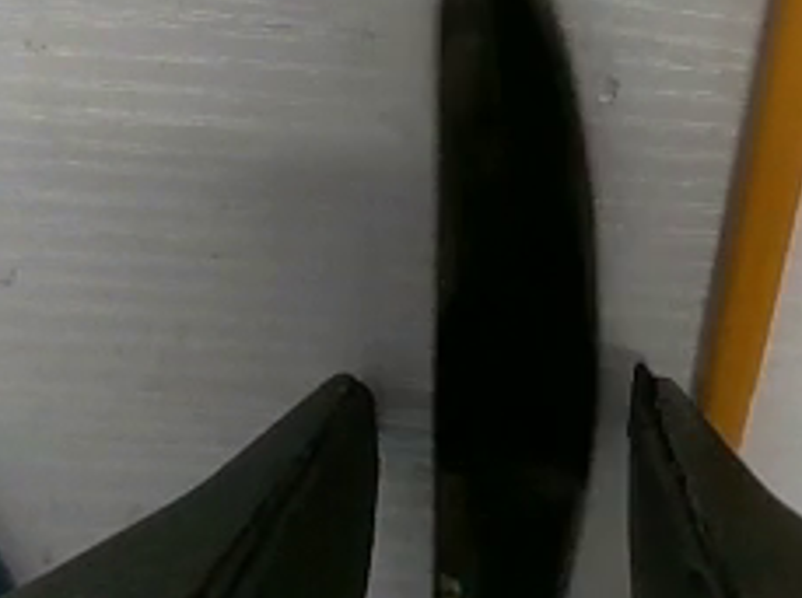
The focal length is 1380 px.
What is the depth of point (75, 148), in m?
0.14
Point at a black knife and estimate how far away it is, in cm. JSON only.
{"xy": [513, 344], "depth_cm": 14.2}
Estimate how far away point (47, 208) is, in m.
0.14
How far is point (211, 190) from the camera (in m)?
0.14
